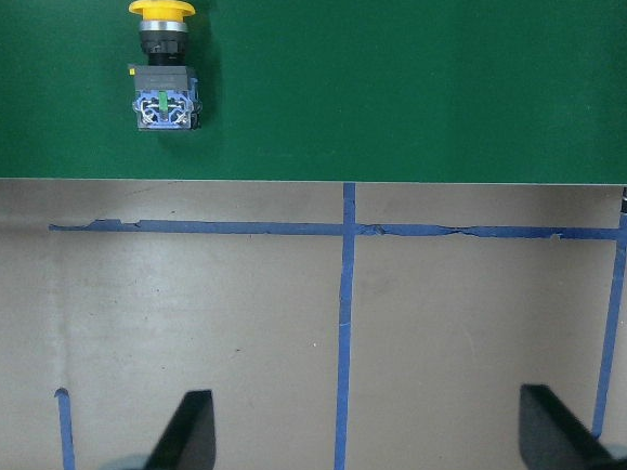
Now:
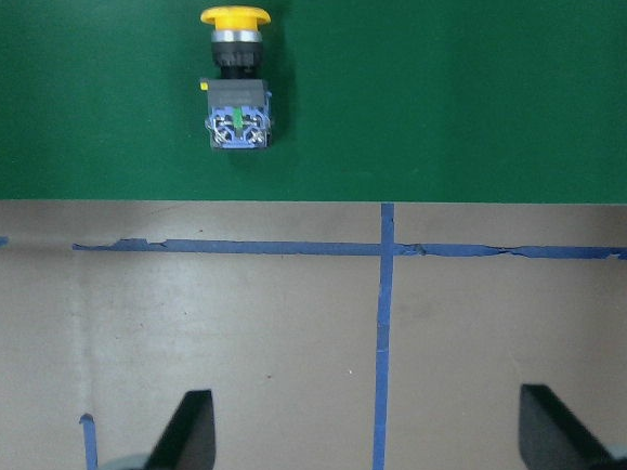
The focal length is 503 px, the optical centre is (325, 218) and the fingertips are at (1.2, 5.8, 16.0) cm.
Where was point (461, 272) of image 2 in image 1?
[418, 250]
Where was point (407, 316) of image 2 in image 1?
[368, 292]
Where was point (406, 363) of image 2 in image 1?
[367, 336]
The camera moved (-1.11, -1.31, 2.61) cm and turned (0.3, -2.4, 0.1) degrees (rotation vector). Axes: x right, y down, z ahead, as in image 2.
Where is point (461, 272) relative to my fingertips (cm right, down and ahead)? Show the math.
Same point in image 1: (418, 250)
Lens distortion: small
With the camera's turn undone = (418, 250) rotated by (-0.3, 2.4, -0.1) degrees = (440, 253)
Parallax in x = 440 - 461 = -21 px
Pixels from centre = 440 - 325 = 115 px
Depth = (focal length · move right - pixels from centre · move ahead) / parallax = (503 · (-1.11) - 115 · 2.61) / (-21) = (-558.33 - 300.15) / (-21) = -858.48 / (-21) = 40.9 cm
Right of the camera = (x - centre x) · depth / focal length = (461 - 325) · 40.9 / 503 = 11.1 cm
Down from the camera = (y - centre y) · depth / focal length = (272 - 218) · 40.9 / 503 = 4.4 cm
Offset = (right, down, depth) - fingertips = (11.1, 4.4, 40.9) - (1.2, 5.8, 16.0) = (9.9, -1.4, 24.9) cm
Would the fingertips close on that exact spot? no
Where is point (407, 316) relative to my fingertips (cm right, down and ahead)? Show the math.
Same point in image 1: (368, 292)
Lens distortion: small
With the camera's turn undone = (368, 292) rotated by (-0.3, 2.4, -0.1) degrees = (389, 295)
Parallax in y = 295 - 316 = -21 px
Pixels from centre = 295 - 218 = 77 px
Depth = (focal length · move down - pixels from centre · move ahead) / parallax = (503 · (-1.31) - 77 · 2.61) / (-21) = (-658.93 - 200.97) / (-21) = -859.9 / (-21) = 40.9 cm
Right of the camera = (x - centre x) · depth / focal length = (407 - 325) · 40.9 / 503 = 6.7 cm
Down from the camera = (y - centre y) · depth / focal length = (316 - 218) · 40.9 / 503 = 8.0 cm
Offset = (right, down, depth) - fingertips = (6.7, 8.0, 40.9) - (1.2, 5.8, 16.0) = (5.5, 2.2, 24.9) cm
Would the fingertips close on that exact spot? no
